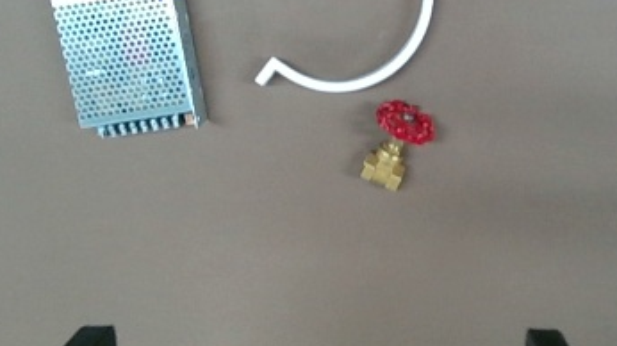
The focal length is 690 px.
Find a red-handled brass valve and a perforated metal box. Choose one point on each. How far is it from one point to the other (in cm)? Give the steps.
Red-handled brass valve: pixel (407, 125), depth ≈ 56.8 cm
Perforated metal box: pixel (122, 31), depth ≈ 56.1 cm
Gap across the image ≈ 24.4 cm
Depth gap = 56.8 - 56.1 = 0.7 cm
Straight-line distance = √(gap across the image² + depth gap²) = √(24.4² + 0.7²) = 24.4 cm
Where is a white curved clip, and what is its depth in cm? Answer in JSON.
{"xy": [277, 66], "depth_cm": 57.5}
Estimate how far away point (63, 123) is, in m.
0.610
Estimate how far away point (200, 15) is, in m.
0.591
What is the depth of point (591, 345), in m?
0.641
